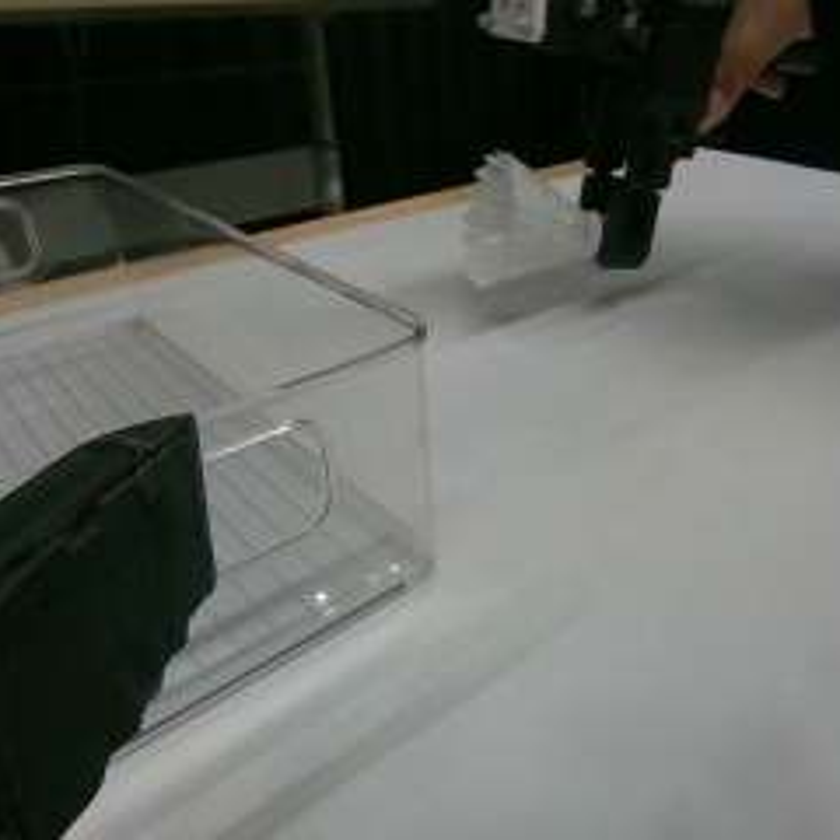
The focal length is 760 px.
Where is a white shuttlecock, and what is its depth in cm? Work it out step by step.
Location: (530, 232)
Edge pixels: (467, 218), (596, 218)
Size in pixels = 596 − 467 = 129 px
True size ≈ 6.3 cm
Depth = focal length × true size / size in pixels = 760 × 6.3 / 129 = 37.1 cm
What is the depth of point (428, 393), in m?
0.32
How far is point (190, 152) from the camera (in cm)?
201.4
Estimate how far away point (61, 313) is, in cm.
39.4
